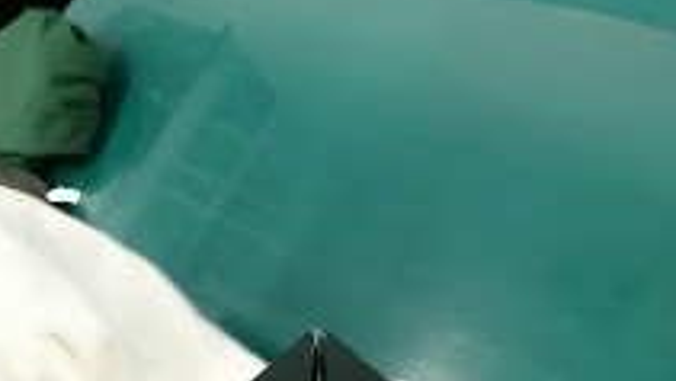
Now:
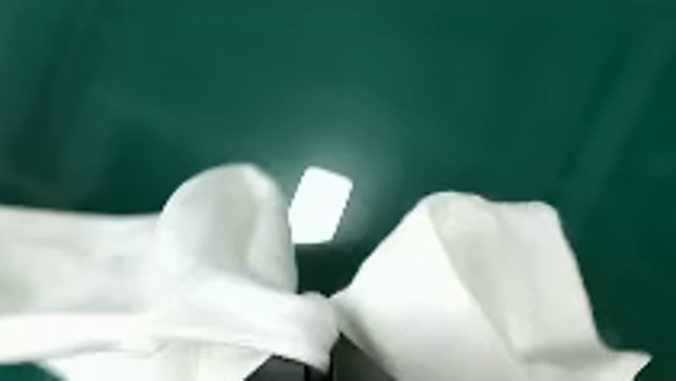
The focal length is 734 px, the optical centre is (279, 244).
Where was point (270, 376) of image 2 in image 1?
on the gripper
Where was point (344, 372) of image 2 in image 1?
on the gripper
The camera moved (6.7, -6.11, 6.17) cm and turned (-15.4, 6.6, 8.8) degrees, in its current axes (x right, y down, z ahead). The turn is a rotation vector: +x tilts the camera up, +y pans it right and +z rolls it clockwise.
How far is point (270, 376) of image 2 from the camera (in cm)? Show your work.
Same point in image 1: it moves with the camera, so can't triangulate
Estimated depth ≈ 13.9 cm
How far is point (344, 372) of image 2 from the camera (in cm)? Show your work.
Same point in image 1: it moves with the camera, so can't triangulate
Estimated depth ≈ 14.0 cm
